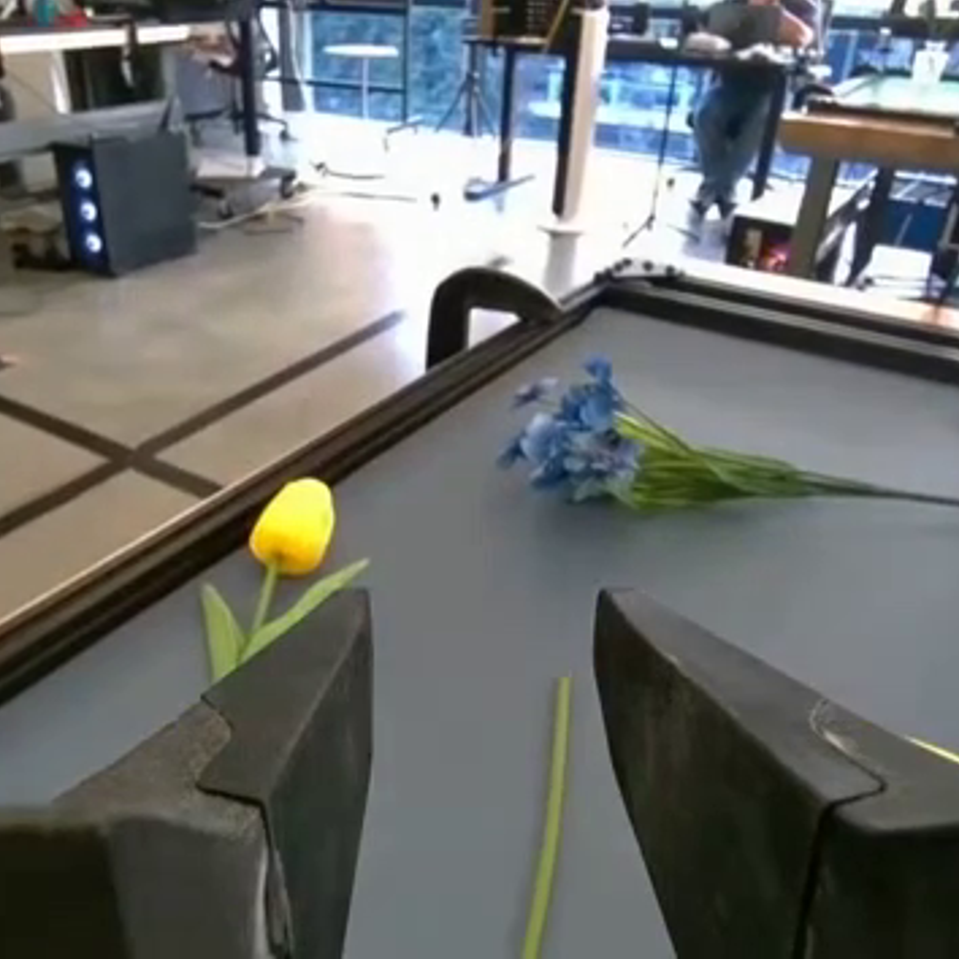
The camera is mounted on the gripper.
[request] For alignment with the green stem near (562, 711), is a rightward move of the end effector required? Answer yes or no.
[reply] Yes
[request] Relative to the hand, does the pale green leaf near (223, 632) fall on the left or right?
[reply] For the pale green leaf near (223, 632), it's left.
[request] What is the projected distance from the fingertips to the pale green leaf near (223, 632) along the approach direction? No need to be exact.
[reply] About 22 centimeters along the axis.
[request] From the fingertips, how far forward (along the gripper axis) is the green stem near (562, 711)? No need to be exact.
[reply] 19 centimeters.
